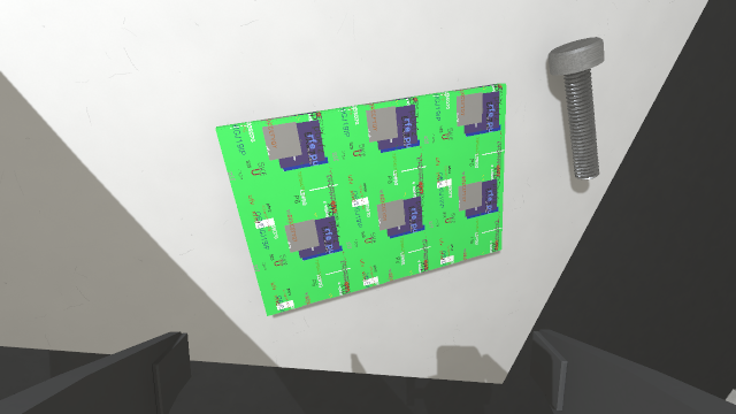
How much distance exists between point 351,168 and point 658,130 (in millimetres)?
1627

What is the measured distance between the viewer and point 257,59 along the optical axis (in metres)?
0.231

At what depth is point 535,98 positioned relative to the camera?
0.305 m

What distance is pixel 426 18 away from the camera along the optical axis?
0.838ft

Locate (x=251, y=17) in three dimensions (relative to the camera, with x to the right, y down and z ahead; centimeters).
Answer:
(-7.4, -12.0, 22.3)

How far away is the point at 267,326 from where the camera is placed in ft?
0.982

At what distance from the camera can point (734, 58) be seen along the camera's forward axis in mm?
1375

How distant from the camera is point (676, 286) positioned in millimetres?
1775

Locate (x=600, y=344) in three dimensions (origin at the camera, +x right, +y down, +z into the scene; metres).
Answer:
(1.152, 0.680, 1.740)

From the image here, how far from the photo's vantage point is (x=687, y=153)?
147.4cm

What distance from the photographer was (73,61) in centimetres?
20.4

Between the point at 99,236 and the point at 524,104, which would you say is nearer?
the point at 99,236

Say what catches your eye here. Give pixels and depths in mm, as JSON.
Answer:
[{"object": "book", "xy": [368, 191], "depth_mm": 275}, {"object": "bolt", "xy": [580, 99], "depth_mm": 289}]

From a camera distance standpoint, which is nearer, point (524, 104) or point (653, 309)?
point (524, 104)

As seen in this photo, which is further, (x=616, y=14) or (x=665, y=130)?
(x=665, y=130)

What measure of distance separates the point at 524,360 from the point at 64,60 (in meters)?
1.834

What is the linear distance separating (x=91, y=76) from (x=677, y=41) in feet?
1.570

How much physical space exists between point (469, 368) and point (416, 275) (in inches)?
5.93
